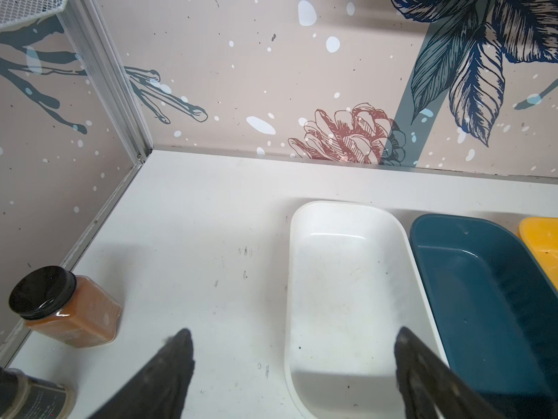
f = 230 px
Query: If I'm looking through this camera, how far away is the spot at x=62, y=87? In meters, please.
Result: That's 0.380m.
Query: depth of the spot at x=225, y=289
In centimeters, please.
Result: Its depth is about 33.6cm.
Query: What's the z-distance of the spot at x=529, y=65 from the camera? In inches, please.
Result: It's 15.2in away.
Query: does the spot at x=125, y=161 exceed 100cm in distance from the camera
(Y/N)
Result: N
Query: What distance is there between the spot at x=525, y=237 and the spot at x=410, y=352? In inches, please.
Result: Looks like 17.3in.
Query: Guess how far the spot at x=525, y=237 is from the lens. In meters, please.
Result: Depth: 0.354m.
